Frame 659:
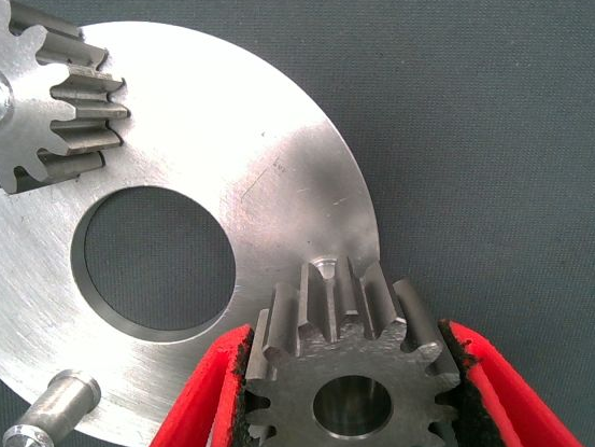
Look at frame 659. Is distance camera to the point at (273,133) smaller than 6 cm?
no

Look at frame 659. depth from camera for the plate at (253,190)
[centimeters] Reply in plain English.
The distance from the camera to the plate at (253,190) is 12.2 cm.

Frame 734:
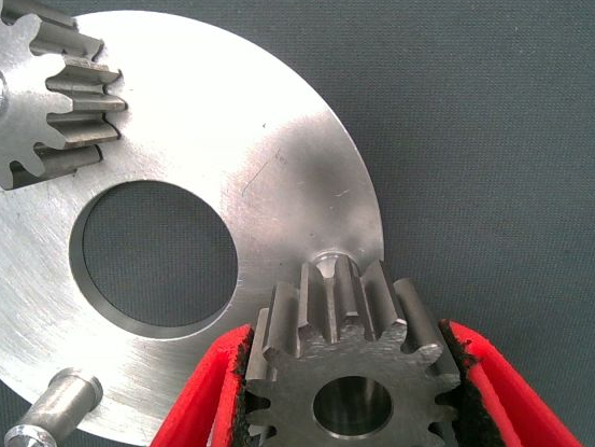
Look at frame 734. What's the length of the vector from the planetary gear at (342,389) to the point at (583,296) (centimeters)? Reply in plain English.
The distance from the planetary gear at (342,389) to the point at (583,296) is 9.8 cm.

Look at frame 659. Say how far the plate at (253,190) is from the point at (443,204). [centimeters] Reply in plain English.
As the crow flies, the plate at (253,190) to the point at (443,204) is 5.8 cm.

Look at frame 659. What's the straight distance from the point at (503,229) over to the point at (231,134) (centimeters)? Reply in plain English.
The direct distance between the point at (503,229) and the point at (231,134) works out to 8.8 cm.

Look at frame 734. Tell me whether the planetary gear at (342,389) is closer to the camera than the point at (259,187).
yes

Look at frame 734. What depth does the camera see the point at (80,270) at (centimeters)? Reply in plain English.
Seen from the camera, the point at (80,270) lies at a depth of 13.1 cm.

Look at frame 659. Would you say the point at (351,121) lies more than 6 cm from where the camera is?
yes

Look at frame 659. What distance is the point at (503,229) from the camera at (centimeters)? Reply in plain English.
From where the picture was taken, the point at (503,229) is about 12.9 cm away.

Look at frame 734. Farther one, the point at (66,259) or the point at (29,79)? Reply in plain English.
From the camera's viewpoint, the farther of the point at (66,259) and the point at (29,79) is the point at (66,259).

